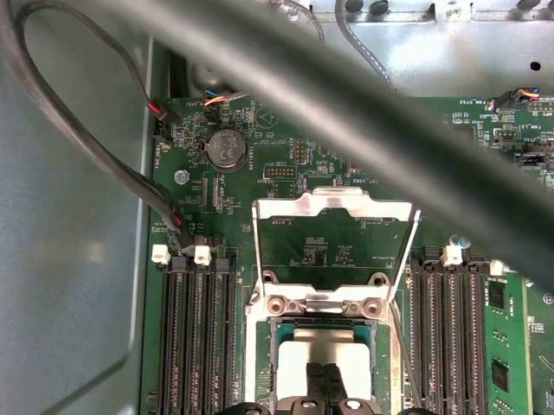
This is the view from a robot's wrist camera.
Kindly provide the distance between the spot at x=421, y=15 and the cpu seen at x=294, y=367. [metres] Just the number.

0.208

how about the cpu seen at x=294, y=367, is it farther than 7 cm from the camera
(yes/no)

Yes.

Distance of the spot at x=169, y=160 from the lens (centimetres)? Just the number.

18.2

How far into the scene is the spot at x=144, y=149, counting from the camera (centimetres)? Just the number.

17.5

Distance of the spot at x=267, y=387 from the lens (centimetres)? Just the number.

16.6

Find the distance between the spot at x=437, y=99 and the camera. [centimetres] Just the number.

17.8

